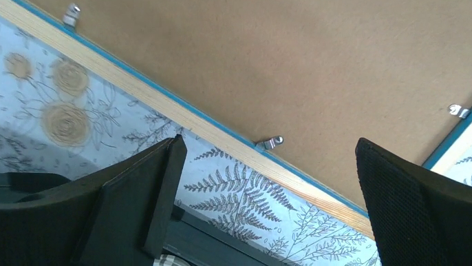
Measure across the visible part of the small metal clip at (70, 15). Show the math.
Physical size ≈ 1.6 cm
Edges: (67, 26), (75, 4)
Size in the image = √((75 − 67)² + (26 − 4)²) = 23 px
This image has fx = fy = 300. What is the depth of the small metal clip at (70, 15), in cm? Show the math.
Distance from the camera = focal length × physical size / size in the image = 300 × 1.6 / 23 = 20.9 cm
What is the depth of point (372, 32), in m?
0.22
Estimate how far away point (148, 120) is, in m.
0.24
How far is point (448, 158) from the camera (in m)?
0.24
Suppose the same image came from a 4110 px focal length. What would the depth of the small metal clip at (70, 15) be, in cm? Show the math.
Distance from the camera = focal length × physical size / size in the image = 4110 × 1.6 / 23 = 285.9 cm
